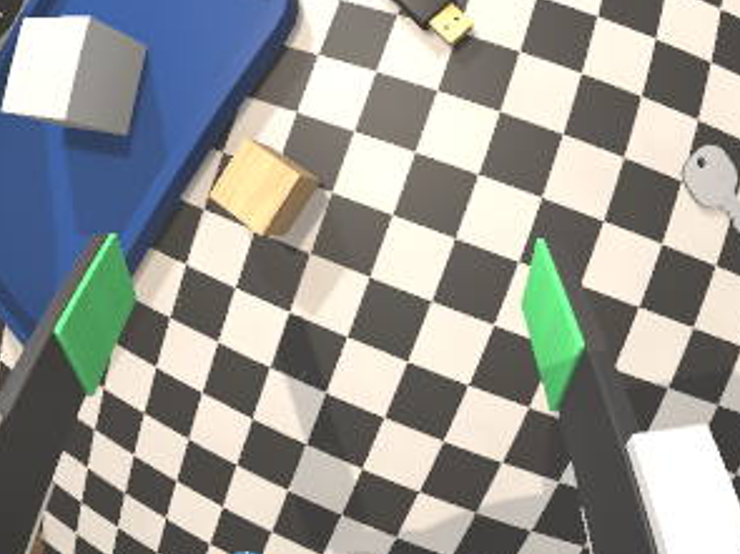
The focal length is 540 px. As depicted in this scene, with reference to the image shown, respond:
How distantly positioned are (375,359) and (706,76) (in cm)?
17.1

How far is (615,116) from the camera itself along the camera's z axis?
18.1 centimetres

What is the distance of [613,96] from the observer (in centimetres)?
18.1

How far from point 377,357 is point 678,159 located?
13.8cm

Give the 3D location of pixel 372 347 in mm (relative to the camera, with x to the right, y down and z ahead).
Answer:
(1, 27, 208)

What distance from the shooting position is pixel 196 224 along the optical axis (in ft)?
0.715

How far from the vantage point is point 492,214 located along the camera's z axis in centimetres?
19.4

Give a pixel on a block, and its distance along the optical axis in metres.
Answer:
[74,73], 0.175 metres

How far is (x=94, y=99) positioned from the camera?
19.0 centimetres

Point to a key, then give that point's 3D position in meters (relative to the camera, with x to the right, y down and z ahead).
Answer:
(716,186), at (0.130, -0.030, 0.173)

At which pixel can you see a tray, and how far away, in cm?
[96, 181], 22.4 cm

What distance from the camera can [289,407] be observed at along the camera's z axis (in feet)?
0.711

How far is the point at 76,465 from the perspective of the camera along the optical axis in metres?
0.245

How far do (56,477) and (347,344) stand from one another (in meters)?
0.187

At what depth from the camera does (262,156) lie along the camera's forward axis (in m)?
0.183

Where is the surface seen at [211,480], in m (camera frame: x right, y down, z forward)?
(-0.070, 0.094, 0.228)
